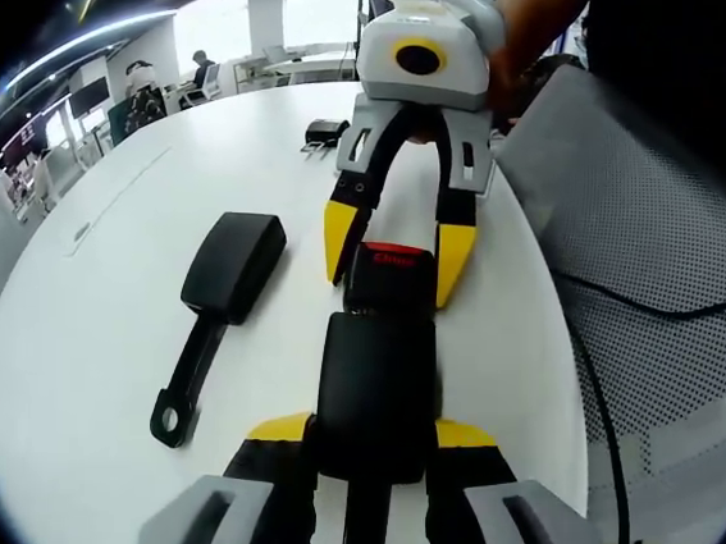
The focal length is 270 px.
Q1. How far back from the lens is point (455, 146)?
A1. Maybe 15.0 centimetres.

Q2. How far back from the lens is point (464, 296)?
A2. Maybe 16.8 centimetres.

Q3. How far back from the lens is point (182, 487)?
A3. Maybe 8.5 centimetres.

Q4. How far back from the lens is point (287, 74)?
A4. Maybe 181.3 centimetres.

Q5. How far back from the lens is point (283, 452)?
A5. Maybe 6.9 centimetres.

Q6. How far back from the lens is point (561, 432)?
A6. Maybe 10.6 centimetres.

